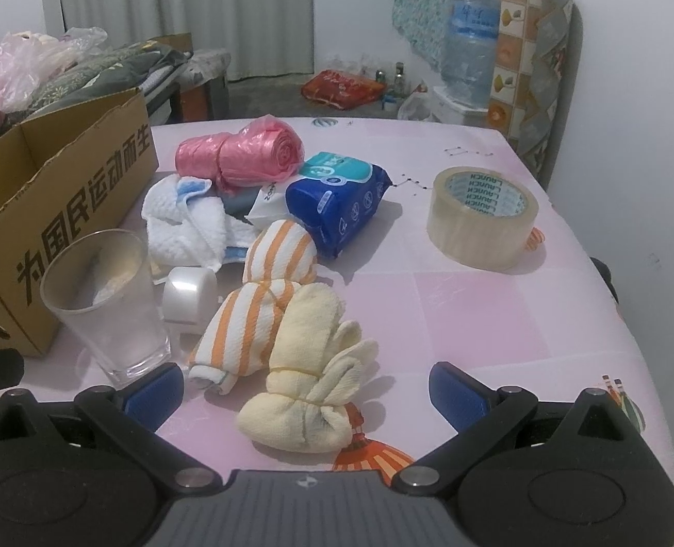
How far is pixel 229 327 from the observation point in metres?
0.21

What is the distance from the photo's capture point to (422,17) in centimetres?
169.9

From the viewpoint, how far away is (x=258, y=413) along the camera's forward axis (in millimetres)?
187

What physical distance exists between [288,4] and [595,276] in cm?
276.1

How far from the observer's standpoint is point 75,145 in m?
0.25

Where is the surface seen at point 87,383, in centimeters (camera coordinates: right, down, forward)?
(-17.2, 7.7, 21.9)

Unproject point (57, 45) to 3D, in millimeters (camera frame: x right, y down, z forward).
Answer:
(-637, -539, 598)

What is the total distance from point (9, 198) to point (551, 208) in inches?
27.17

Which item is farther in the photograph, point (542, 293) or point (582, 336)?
point (542, 293)

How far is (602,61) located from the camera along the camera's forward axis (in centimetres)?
65.6

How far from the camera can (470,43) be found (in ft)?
3.06

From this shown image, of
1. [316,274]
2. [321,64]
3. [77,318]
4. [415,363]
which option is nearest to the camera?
[77,318]

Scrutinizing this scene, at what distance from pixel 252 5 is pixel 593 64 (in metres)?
2.39

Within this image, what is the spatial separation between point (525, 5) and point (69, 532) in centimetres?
107.3

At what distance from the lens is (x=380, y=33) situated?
2224 millimetres

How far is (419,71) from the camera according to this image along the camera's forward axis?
199.6 centimetres

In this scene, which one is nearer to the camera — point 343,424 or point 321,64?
point 343,424
